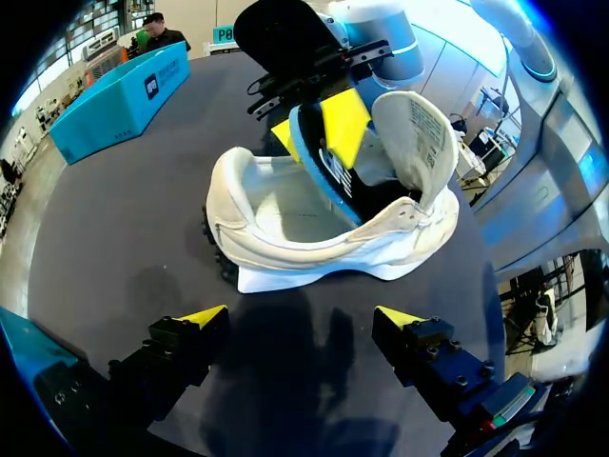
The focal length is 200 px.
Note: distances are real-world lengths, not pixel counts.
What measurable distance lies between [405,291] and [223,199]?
0.687ft

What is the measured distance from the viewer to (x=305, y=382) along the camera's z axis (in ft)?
0.491

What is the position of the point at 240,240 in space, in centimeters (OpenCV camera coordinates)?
(-3.6, 0.4, 11.1)

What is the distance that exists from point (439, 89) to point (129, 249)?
284.3 centimetres

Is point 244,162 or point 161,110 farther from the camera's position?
point 161,110

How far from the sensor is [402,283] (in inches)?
8.16

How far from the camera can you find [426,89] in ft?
5.104

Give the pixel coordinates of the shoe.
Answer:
[286, 219]

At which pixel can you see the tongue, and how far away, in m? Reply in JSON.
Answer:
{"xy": [414, 123], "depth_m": 0.098}

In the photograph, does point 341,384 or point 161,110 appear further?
point 161,110

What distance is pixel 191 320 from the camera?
0.263ft

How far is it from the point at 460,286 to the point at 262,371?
27.3 cm

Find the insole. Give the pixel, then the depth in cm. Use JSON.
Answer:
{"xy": [318, 171], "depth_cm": 9.2}

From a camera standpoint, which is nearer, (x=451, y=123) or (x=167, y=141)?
(x=167, y=141)

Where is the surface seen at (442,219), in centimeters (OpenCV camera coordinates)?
(14.8, -1.5, 17.5)

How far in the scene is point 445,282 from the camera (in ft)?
0.705

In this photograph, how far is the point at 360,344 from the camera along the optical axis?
17.2 centimetres

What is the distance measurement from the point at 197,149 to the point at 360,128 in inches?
10.45

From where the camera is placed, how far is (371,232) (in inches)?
4.70

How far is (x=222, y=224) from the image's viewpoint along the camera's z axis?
10.7 centimetres
